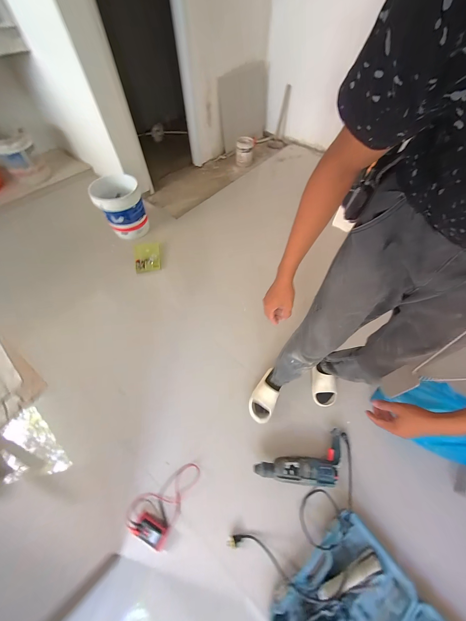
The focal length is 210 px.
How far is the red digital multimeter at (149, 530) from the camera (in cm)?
75.1
